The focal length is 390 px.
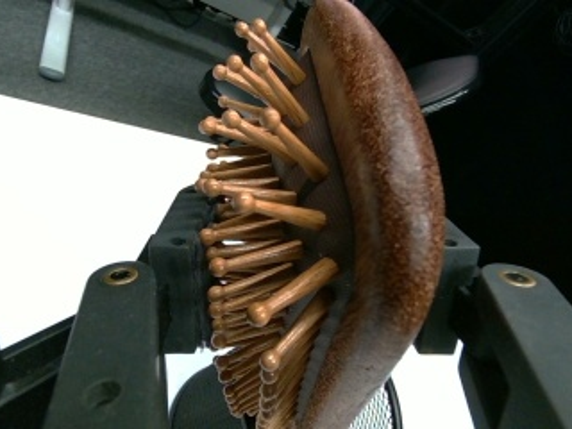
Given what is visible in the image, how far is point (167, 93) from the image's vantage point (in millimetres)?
1426

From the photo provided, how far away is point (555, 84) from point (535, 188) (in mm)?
286

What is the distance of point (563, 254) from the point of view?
3.432 feet

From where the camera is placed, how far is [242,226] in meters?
0.09

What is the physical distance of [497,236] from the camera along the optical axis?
1.13 m

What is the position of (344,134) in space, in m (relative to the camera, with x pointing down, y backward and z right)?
(-0.014, -0.068, 0.010)

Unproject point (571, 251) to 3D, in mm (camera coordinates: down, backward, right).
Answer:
(96, -1039, 744)

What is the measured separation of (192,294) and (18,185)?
229 mm

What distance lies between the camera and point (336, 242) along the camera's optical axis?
2.92 inches

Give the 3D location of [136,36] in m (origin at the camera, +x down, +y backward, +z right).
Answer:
(-0.712, -1.521, -0.598)

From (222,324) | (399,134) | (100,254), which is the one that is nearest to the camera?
(399,134)

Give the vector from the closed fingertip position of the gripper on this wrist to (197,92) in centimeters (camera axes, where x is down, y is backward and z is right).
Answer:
(-49.3, -142.7, -36.1)

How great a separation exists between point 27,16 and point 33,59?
0.21 m

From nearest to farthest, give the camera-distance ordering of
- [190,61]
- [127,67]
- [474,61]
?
[474,61] < [127,67] < [190,61]

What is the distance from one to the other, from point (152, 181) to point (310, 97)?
0.841 ft

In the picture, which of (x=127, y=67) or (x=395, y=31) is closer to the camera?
(x=395, y=31)

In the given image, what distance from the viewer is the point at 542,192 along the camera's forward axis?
109.9cm

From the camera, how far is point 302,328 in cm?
7.4

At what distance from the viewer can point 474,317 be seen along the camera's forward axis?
0.08 m

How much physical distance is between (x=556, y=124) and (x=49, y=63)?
147.6cm

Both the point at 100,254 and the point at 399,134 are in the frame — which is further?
the point at 100,254

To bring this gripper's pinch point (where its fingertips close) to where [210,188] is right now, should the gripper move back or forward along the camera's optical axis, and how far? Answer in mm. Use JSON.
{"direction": "back", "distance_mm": 28}

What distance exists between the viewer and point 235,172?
0.306 ft

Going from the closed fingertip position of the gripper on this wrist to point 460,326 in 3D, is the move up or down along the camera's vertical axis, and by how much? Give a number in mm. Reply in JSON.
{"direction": "down", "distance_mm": 22}

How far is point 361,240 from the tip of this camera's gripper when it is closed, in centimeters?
4.9

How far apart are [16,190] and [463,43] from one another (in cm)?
121.3

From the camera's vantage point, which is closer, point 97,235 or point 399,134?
point 399,134
